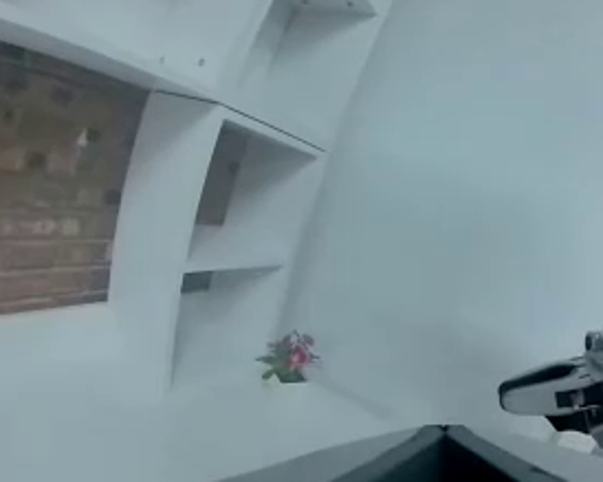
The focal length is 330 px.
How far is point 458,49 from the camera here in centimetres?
73.2

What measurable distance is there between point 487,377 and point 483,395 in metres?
0.051

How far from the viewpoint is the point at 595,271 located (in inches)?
21.07

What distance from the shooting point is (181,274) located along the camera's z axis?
0.574 m

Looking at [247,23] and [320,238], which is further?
[320,238]

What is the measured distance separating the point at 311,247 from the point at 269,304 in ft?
0.751

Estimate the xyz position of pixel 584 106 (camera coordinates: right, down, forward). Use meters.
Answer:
(0.621, -0.339, 0.549)

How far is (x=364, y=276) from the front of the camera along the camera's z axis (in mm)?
872

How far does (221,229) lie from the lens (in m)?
0.875

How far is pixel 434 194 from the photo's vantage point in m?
0.763

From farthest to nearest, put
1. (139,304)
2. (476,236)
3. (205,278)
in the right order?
(205,278), (476,236), (139,304)

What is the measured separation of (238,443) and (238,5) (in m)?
0.697

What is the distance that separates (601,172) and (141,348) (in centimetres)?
103.8

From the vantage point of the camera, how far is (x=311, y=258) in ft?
3.183

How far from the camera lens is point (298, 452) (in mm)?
548

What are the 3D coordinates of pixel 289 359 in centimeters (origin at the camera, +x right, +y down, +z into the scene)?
(-3.1, 22.7, 64.5)

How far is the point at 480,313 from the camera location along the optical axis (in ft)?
2.266

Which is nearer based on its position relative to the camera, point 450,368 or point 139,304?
point 139,304

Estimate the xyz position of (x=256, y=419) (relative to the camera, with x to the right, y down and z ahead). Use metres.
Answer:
(-0.103, 0.332, 0.615)

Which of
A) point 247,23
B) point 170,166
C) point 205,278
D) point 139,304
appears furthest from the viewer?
point 205,278

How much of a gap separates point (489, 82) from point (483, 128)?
0.127 m

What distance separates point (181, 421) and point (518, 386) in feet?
1.809

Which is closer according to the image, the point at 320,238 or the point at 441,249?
the point at 441,249
